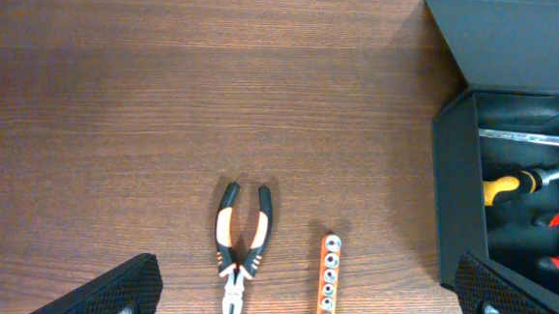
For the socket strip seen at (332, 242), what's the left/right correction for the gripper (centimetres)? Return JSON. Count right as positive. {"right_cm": 2.2}
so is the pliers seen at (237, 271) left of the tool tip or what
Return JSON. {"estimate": true}
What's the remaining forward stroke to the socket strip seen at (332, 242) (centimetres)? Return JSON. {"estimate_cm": 17.1}
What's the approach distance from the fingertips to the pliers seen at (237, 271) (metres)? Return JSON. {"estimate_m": 0.154}
